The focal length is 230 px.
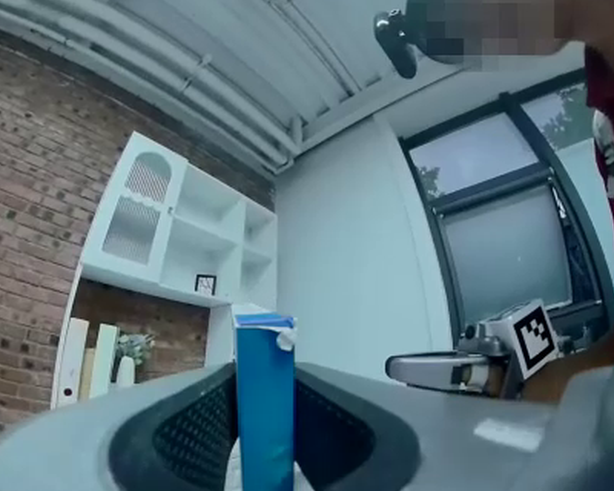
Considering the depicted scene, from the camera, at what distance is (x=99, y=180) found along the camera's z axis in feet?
2.825

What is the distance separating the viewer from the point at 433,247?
1.217 metres

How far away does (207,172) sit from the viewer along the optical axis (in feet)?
5.037

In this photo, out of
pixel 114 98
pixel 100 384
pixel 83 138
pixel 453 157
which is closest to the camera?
pixel 100 384

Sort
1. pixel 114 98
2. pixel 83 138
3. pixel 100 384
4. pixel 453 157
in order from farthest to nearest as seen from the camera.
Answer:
pixel 453 157
pixel 114 98
pixel 83 138
pixel 100 384

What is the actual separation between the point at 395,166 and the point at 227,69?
1393mm

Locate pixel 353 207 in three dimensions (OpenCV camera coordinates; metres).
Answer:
(0.318, -0.252, 1.588)

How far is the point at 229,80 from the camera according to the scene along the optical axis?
1525mm

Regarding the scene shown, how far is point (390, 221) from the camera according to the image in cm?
141.2

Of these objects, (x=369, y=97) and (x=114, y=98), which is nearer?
(x=114, y=98)

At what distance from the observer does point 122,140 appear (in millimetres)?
1011

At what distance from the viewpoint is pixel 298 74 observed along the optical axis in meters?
1.585

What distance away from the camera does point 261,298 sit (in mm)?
1341

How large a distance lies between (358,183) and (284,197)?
2.200 feet

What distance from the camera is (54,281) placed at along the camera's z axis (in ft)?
1.970

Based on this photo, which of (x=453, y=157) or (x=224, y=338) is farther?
(x=453, y=157)

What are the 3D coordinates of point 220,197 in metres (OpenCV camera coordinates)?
(-0.505, -0.295, 1.293)

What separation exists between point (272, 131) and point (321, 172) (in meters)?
0.513

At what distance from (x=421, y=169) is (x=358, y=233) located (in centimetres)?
79.2

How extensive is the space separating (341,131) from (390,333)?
1601 millimetres

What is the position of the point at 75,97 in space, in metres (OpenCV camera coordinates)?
(-1.257, -0.905, 0.782)

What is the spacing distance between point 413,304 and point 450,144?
129.7cm

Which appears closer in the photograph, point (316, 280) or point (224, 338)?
point (224, 338)
